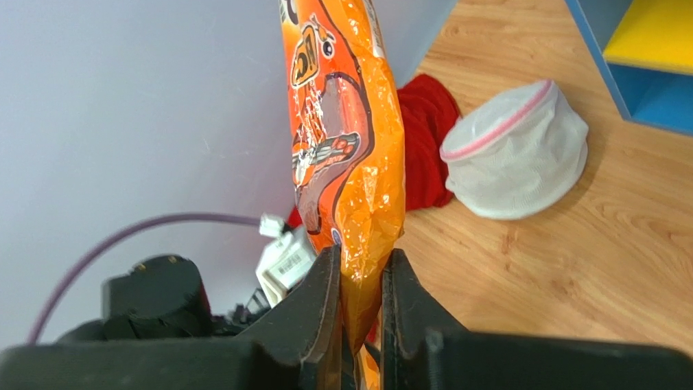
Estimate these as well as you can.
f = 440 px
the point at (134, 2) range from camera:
56.1 cm
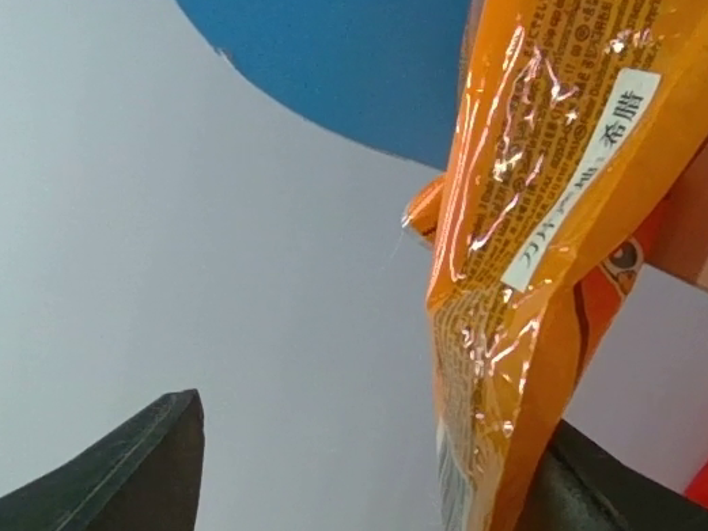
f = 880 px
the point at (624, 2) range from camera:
11.3 cm
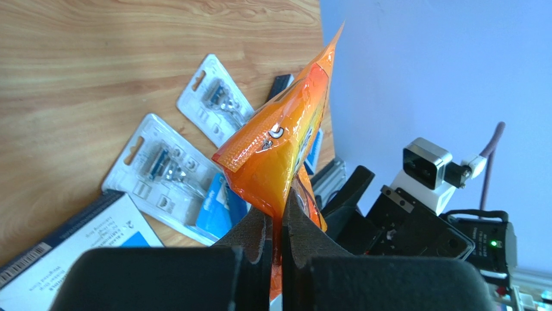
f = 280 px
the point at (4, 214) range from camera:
21.9 cm
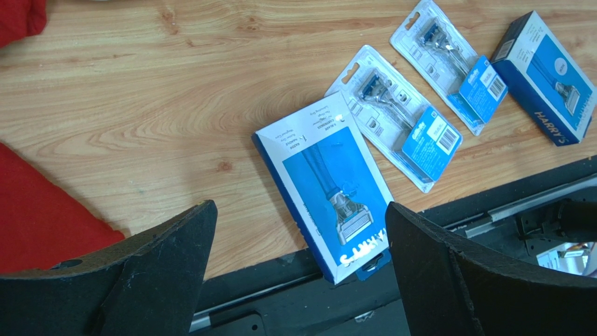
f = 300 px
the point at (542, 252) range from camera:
46.7 cm
